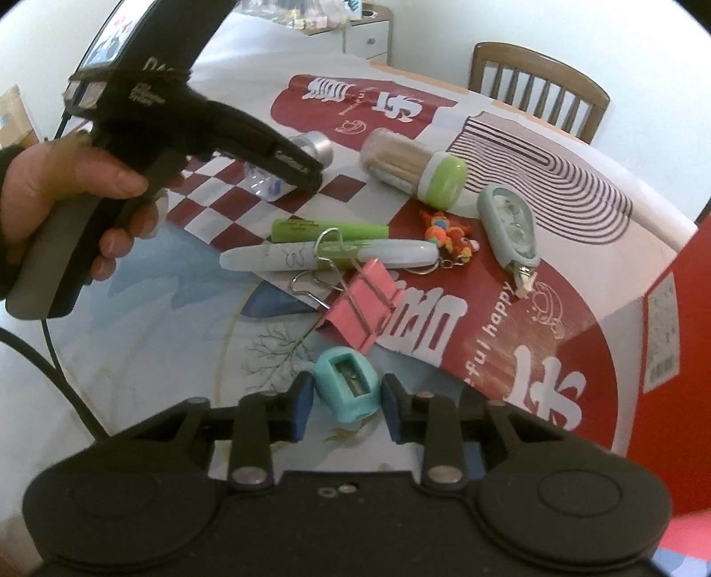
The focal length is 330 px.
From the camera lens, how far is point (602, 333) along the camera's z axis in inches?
7.49

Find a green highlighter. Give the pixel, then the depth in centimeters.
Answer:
(300,231), 21.9 centimeters

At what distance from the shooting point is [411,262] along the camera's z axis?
0.668 feet

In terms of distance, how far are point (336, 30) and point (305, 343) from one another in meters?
0.88

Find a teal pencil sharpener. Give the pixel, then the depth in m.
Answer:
[348,391], 0.129 m

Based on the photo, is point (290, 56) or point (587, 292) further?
point (290, 56)

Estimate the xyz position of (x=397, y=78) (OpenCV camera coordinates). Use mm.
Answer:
(78, -355, 430)

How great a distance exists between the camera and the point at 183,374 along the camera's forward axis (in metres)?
0.18

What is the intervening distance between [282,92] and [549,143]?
14.44 inches

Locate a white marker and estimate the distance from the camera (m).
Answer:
(330,252), 0.204 m

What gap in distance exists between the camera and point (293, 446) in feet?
0.52

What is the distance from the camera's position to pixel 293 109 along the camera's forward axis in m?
0.36

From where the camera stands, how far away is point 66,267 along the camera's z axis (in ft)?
0.40

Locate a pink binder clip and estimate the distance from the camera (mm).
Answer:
(365, 306), 184 mm

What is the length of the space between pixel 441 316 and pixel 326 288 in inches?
2.88

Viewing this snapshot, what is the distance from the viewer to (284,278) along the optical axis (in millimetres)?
214

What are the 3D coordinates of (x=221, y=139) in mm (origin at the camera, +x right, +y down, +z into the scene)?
(-57, -74, 127)

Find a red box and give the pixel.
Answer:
[657,355]

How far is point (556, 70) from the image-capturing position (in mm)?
656

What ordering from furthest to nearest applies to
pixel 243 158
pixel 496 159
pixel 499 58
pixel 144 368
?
pixel 499 58 → pixel 496 159 → pixel 144 368 → pixel 243 158

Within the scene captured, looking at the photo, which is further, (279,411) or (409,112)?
(409,112)

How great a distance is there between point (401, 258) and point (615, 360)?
17.6 cm
